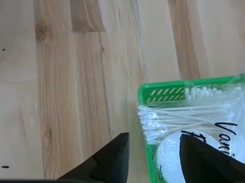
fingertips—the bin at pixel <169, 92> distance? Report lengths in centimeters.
9.7 centimeters
